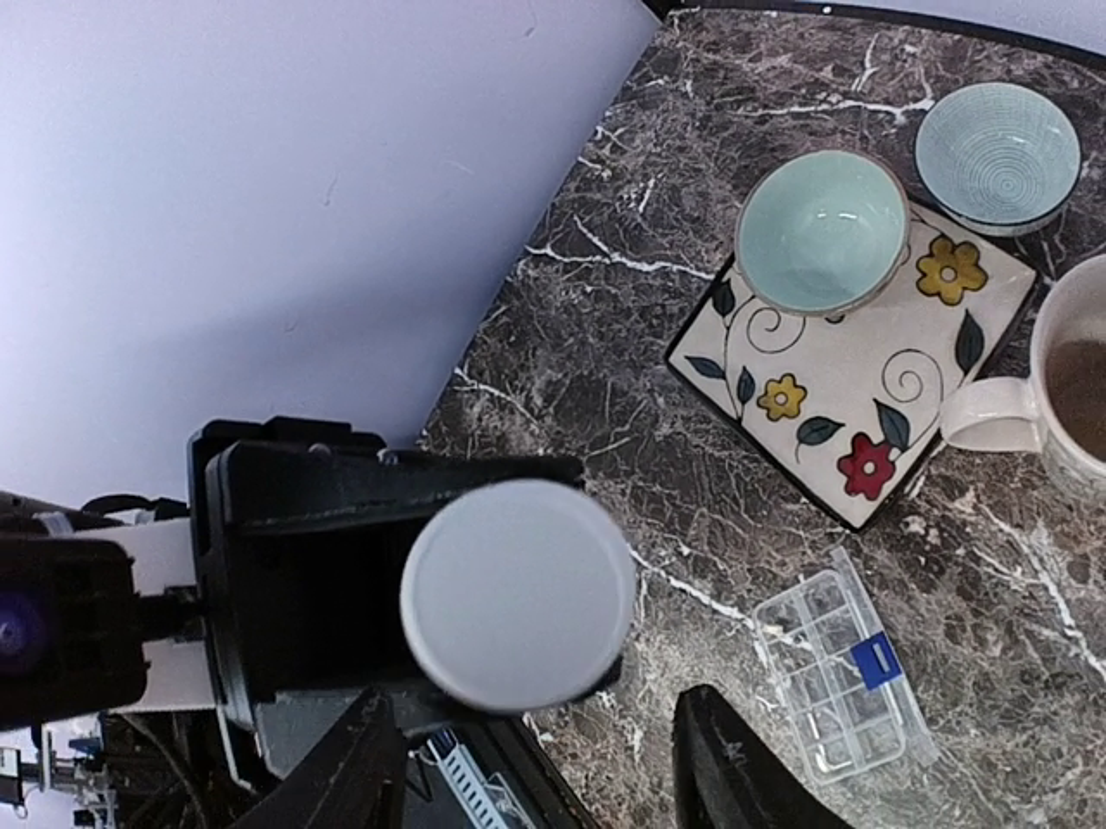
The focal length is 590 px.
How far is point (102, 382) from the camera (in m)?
0.51
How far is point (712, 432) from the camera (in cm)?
43.0
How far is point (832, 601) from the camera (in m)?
0.33
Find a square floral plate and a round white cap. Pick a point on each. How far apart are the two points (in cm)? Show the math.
Square floral plate: pixel (847, 406), depth ≈ 35.0 cm
Round white cap: pixel (519, 596), depth ≈ 6.9 cm
Offset in the image plane ≈ 20.6 cm
Depth offset = 35.0 - 6.9 = 28.1 cm
Distance = √(offset in the image plane² + depth offset²) = √(20.6² + 28.1²) = 34.8 cm
